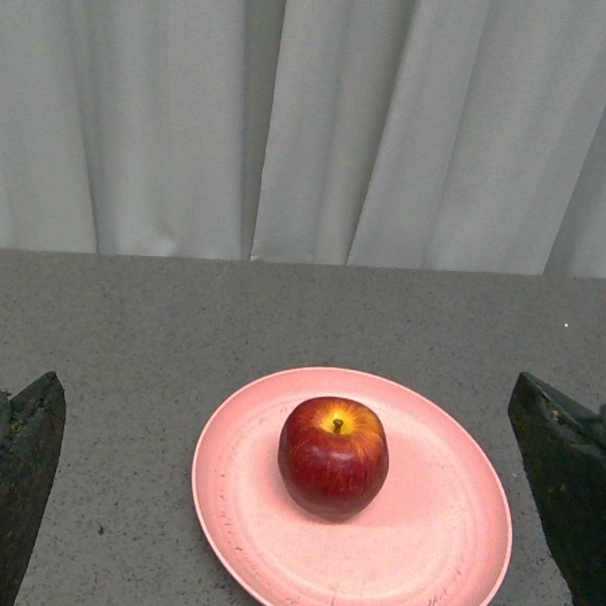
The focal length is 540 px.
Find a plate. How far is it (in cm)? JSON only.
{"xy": [435, 526], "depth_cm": 38.3}
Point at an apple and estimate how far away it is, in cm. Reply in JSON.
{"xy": [331, 456], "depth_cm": 34.8}
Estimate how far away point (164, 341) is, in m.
0.55
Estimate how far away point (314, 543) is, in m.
0.37
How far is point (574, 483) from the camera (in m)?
0.08
